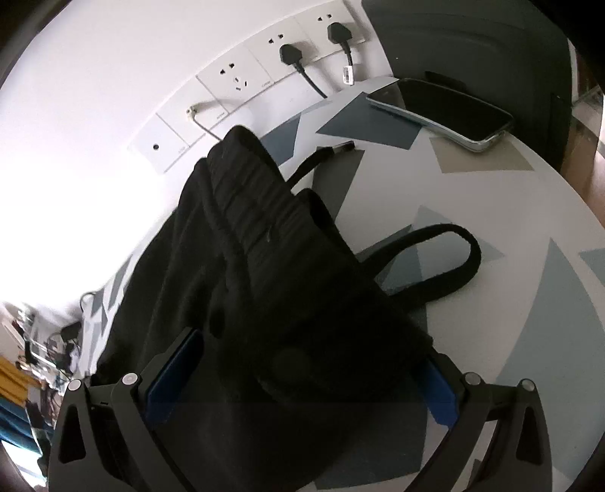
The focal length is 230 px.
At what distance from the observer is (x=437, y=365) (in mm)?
70

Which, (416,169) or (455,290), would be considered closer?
(455,290)

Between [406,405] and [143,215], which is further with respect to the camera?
[143,215]

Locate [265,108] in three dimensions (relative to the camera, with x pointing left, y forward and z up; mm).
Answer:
(55, 296, 225)

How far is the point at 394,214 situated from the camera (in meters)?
0.136

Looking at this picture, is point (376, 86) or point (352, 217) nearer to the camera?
point (352, 217)

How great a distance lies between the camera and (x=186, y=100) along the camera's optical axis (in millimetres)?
250

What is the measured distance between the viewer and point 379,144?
175 millimetres

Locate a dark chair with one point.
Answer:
(473, 45)

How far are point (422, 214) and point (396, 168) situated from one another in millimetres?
48

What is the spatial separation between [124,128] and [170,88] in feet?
0.326

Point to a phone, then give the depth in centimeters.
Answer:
[442, 110], 14.8 centimeters

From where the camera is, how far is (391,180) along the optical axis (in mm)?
150

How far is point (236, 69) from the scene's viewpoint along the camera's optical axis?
0.778 feet

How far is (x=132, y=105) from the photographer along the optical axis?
0.221 m

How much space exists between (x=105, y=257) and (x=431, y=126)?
664 millimetres

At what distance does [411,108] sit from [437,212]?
0.125 metres

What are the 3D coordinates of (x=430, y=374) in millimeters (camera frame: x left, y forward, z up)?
(-50, 71, -45)

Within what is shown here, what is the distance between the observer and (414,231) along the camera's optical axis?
12.0 centimetres
